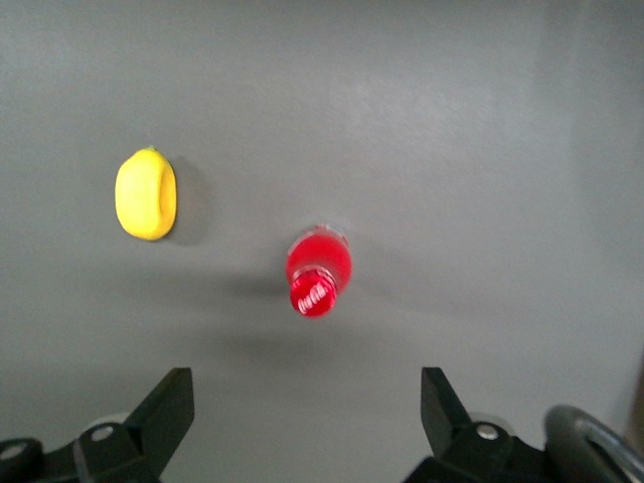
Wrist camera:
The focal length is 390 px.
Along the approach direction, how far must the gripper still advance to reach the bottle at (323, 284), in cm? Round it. 7 centimetres
